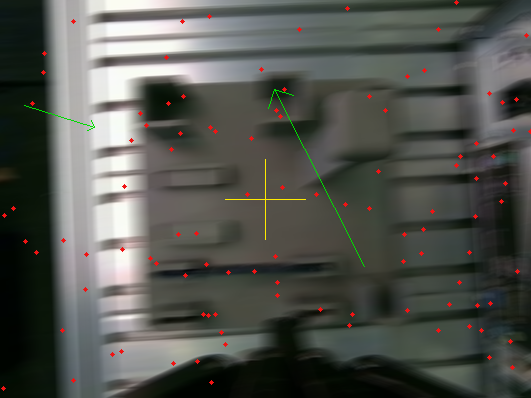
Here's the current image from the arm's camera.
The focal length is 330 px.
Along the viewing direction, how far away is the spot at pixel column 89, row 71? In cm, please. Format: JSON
{"result_cm": 28.4}
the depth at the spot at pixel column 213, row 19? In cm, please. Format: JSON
{"result_cm": 28.8}
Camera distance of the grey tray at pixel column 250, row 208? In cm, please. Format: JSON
{"result_cm": 27.6}
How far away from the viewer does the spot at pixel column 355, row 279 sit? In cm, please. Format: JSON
{"result_cm": 27.1}
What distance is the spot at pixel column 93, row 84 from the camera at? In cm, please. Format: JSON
{"result_cm": 28.4}
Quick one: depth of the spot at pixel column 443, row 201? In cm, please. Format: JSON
{"result_cm": 28.8}
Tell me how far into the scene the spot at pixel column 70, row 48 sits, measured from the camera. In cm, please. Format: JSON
{"result_cm": 28.6}
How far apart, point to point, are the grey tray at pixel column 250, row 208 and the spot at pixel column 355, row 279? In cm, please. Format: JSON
{"result_cm": 10.5}
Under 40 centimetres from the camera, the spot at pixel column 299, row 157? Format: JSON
{"result": true}
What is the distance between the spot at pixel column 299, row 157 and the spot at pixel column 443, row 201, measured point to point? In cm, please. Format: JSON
{"result_cm": 13.5}
